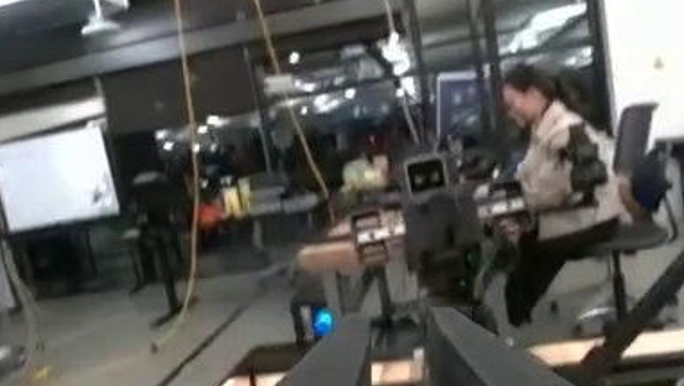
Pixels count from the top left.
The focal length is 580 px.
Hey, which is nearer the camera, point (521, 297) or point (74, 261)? Point (521, 297).
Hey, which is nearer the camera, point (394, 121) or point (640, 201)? Point (640, 201).
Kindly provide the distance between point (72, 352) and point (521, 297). 3.19 m.
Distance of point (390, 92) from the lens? 4.27 m.
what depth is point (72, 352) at 4.07 m.
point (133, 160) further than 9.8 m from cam No.
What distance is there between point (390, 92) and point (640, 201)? 2.04 m.
